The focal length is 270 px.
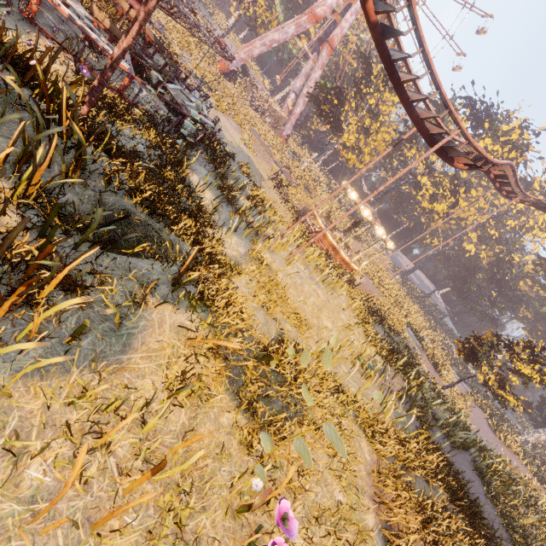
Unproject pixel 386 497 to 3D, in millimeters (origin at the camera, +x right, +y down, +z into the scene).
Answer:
(2793, 5513, 6695)

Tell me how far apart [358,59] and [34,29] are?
72013 mm

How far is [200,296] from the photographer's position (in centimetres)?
536

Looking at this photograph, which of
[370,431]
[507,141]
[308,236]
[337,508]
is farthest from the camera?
[507,141]

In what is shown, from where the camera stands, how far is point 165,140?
40.5 ft

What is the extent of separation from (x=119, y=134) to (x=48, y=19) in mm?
6465

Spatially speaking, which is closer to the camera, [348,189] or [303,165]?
[348,189]

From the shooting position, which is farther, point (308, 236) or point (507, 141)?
point (507, 141)

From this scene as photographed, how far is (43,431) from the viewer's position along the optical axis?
2922 millimetres

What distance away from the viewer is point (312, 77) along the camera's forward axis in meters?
44.9

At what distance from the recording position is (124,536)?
2.88 m

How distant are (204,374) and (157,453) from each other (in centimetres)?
139

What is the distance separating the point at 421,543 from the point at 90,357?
27.3 ft

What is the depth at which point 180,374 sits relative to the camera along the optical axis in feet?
14.1

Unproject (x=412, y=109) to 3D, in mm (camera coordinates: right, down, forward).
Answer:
(5868, -6873, 11484)

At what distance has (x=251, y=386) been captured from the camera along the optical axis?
5570 millimetres

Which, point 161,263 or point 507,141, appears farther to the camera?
point 507,141

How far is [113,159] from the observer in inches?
228

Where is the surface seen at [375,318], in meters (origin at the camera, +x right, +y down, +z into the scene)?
(8.09, 3.59, 21.48)

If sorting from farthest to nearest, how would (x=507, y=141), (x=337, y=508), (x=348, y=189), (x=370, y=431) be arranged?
(x=507, y=141)
(x=348, y=189)
(x=370, y=431)
(x=337, y=508)

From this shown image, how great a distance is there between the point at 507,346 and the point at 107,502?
2524 cm

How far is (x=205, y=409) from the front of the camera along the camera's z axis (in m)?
4.66

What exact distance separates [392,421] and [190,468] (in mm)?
8056
